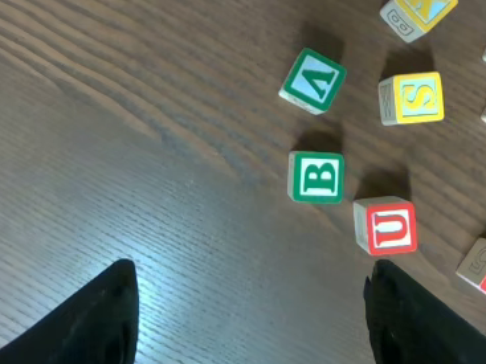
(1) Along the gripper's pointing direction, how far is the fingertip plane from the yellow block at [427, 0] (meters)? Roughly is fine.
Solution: 0.20 m ahead.
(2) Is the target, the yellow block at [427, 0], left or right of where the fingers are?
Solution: My answer: right.
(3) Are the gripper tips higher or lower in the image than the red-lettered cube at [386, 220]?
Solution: In the image, the gripper tips appear lower than the red-lettered cube at [386, 220].
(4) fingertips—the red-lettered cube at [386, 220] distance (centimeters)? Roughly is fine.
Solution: I estimate 19 cm.
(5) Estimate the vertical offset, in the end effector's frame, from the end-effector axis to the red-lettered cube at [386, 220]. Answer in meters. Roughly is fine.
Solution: You'd move 0.09 m down.
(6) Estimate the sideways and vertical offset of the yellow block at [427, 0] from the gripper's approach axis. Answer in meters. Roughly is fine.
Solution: It's 0.11 m right and 0.03 m up in the gripper's frame.
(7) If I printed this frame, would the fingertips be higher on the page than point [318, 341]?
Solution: Yes.
